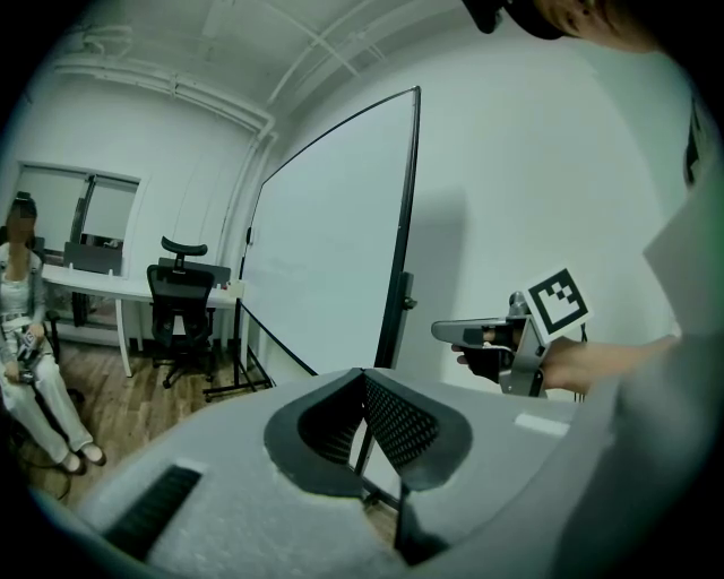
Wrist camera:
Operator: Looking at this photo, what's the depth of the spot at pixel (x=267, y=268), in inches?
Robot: Depth: 29.7 in.
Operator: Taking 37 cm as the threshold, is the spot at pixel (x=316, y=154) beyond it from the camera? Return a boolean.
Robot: True
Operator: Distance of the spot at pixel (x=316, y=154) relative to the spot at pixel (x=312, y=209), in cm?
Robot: approx 30.3 cm
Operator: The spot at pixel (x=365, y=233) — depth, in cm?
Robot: Looks like 38.7 cm.
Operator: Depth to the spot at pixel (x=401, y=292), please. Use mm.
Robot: About 315 mm from the camera.
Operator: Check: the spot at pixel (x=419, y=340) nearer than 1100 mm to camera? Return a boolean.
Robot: True
